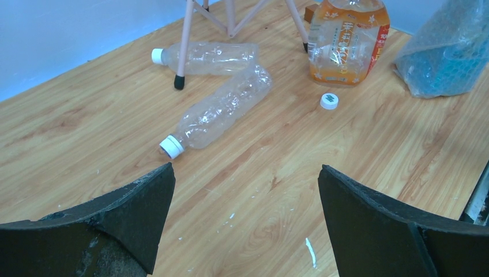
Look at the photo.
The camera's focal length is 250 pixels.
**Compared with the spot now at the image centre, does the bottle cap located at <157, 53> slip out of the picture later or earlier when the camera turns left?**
later

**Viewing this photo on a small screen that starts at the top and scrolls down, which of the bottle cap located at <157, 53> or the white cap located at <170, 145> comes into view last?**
the white cap

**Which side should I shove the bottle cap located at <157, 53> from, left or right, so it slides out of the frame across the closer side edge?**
right

